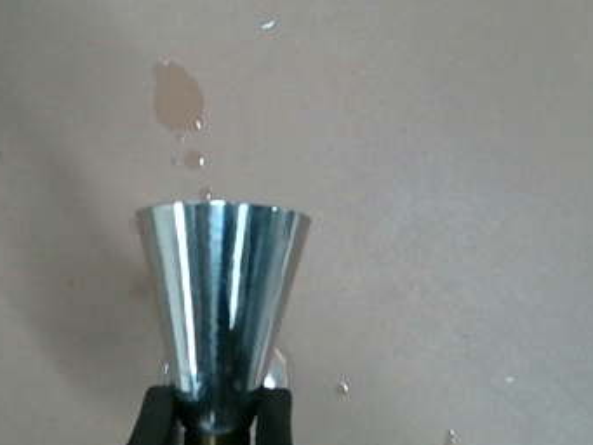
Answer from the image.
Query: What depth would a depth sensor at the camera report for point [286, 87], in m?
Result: about 0.327 m
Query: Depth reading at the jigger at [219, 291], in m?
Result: about 0.137 m
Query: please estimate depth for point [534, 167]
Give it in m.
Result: about 0.350 m
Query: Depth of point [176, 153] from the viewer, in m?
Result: about 0.328 m
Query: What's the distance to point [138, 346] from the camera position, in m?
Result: about 0.350 m
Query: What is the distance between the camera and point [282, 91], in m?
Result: about 0.327 m
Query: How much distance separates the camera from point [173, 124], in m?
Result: about 0.325 m
